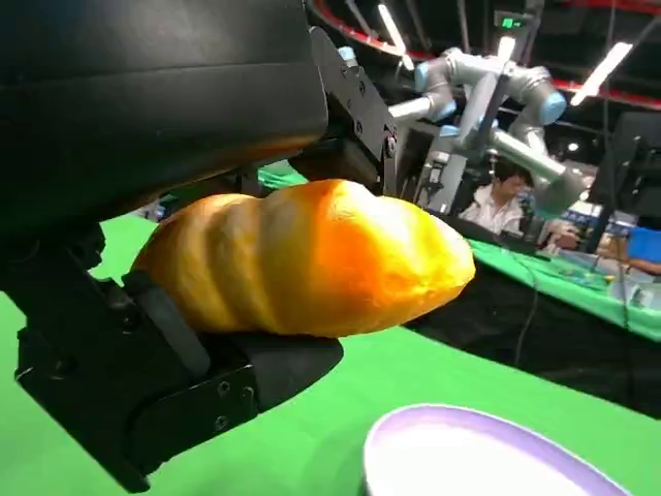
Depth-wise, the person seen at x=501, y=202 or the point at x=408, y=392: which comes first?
The point at x=408, y=392, by the look of it.
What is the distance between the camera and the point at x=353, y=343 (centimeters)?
Looks like 46.1 cm.
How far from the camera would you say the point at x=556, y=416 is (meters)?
The point at x=556, y=416 sits about 0.417 m away.
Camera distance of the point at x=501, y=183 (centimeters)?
292.2 cm or so.
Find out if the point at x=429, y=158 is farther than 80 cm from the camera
yes
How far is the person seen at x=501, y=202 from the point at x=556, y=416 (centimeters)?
Just about 274.0 cm.
